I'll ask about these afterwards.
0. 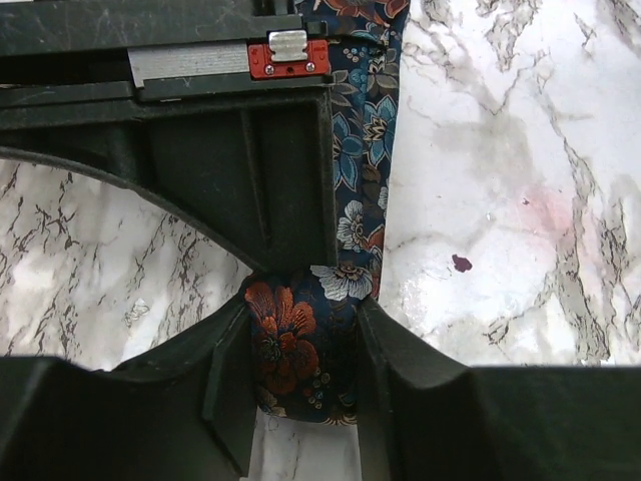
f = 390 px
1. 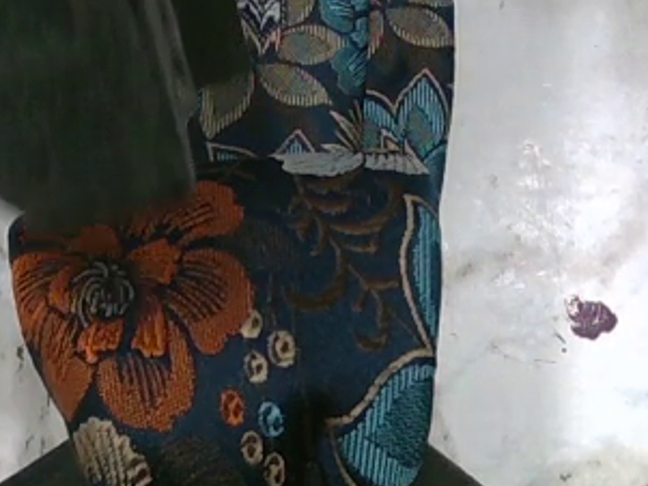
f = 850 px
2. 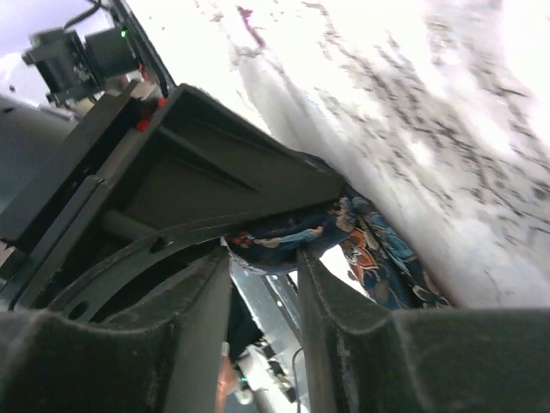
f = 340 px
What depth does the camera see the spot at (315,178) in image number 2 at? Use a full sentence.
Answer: Seen from the camera, the spot at (315,178) in image number 2 lies at a depth of 14.8 cm.
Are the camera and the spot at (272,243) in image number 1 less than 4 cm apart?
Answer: No.
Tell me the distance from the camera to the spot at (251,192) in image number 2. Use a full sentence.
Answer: In camera coordinates, the spot at (251,192) in image number 2 has a depth of 13.9 cm.
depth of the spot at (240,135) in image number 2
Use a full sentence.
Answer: In camera coordinates, the spot at (240,135) in image number 2 has a depth of 14.8 cm.
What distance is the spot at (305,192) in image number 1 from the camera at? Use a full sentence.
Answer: Looking through the camera, the spot at (305,192) in image number 1 is about 8.3 cm away.
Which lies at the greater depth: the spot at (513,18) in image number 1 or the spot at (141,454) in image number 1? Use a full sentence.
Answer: In terms of distance to the camera, between the spot at (513,18) in image number 1 and the spot at (141,454) in image number 1 the larger belongs to the spot at (513,18) in image number 1.
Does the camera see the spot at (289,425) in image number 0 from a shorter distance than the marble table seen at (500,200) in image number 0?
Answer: Yes.
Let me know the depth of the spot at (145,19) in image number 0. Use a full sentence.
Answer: The distance from the camera to the spot at (145,19) in image number 0 is 8.8 cm.
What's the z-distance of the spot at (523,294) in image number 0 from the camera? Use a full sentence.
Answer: The spot at (523,294) in image number 0 appears at a camera distance of 17.7 cm.
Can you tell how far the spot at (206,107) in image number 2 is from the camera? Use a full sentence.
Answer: Relative to the camera, the spot at (206,107) in image number 2 sits at a depth of 14.1 cm.
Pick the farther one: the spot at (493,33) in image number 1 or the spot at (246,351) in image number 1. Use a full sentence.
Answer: Of the spot at (493,33) in image number 1 and the spot at (246,351) in image number 1, the one with the larger depth is the spot at (493,33) in image number 1.
